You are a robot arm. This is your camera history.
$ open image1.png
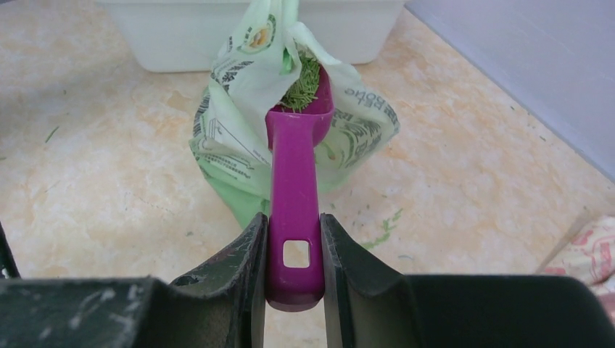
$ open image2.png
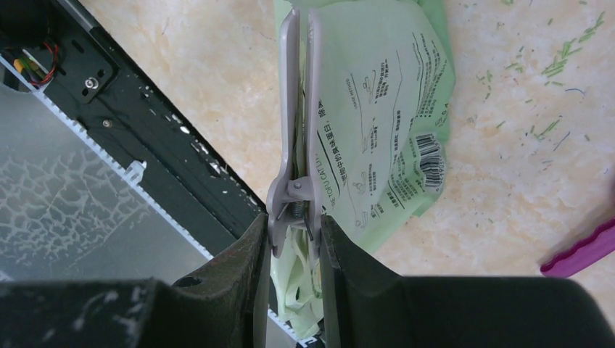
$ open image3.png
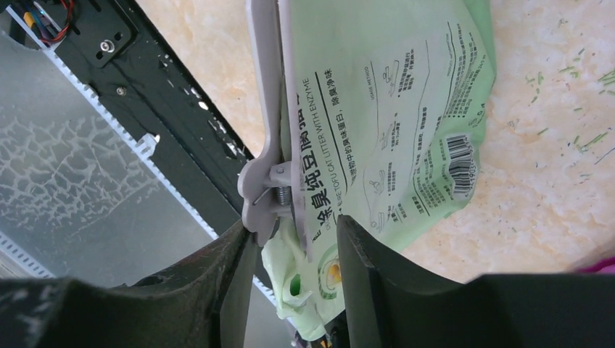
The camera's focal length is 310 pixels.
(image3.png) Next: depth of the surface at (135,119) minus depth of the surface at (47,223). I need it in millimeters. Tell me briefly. Around -115 millimeters, I think.
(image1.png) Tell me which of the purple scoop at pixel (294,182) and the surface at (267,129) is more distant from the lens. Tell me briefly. The surface at (267,129).
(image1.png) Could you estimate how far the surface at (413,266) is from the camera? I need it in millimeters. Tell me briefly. Maybe 377 millimeters.
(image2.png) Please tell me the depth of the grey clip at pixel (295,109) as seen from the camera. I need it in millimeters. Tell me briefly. 137 millimeters from the camera.
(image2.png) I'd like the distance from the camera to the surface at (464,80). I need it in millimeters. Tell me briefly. 328 millimeters from the camera.
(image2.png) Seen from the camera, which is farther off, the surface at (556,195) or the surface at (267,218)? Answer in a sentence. The surface at (556,195) is further away.
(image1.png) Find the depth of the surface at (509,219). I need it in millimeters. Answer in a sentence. That's 419 millimeters.
